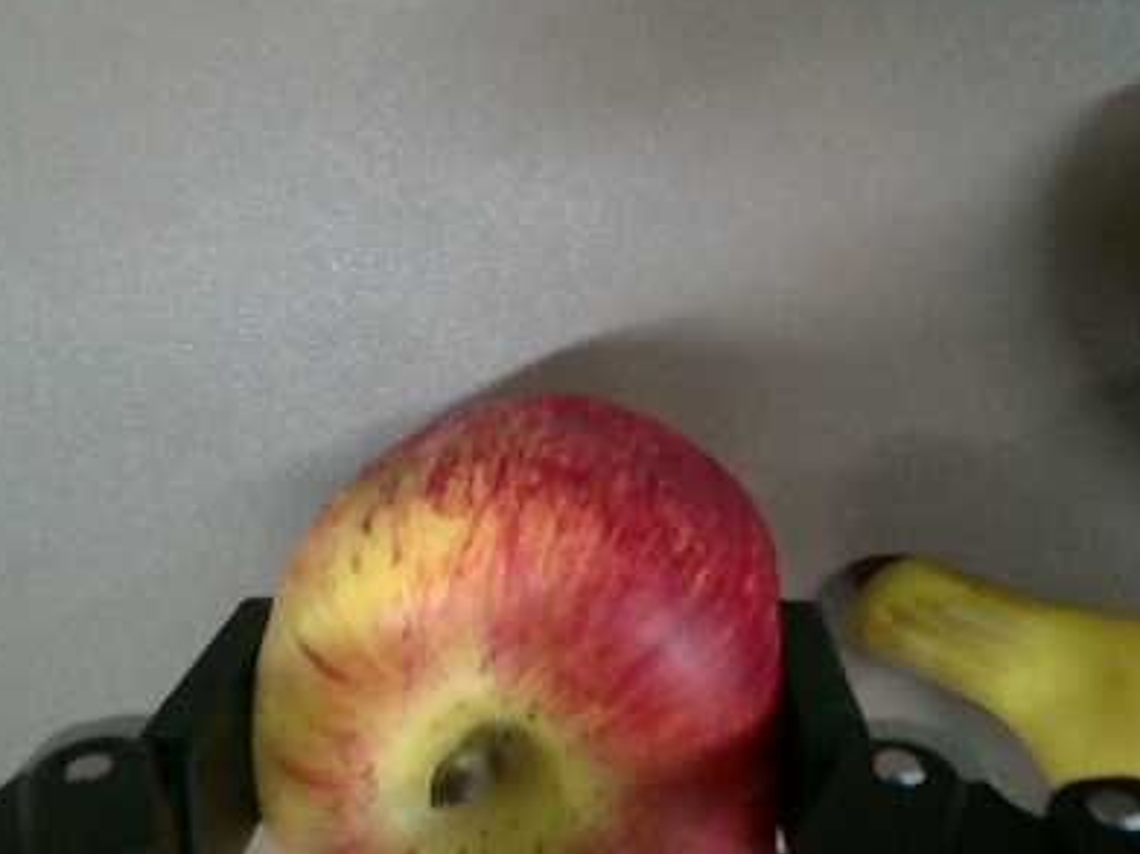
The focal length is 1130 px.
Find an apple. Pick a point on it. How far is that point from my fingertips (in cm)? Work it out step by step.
Where the fingertips would meet: pixel (527, 687), depth ≈ 16.4 cm
Apple: pixel (520, 657), depth ≈ 12.3 cm
Forward = object depth − fingertip depth = 12.3 − 16.4 = -4.1 cm
Right of the fingertips ≈ 0.2 cm
Down from the fingertips ≈ -1.9 cm
Distance = √(forward² + right² + down²) = √((-4.1)² + 0.2² + (-1.9)²) = 4.5 cm
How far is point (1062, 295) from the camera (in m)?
0.181
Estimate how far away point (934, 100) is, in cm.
17.9
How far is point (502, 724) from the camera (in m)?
0.126
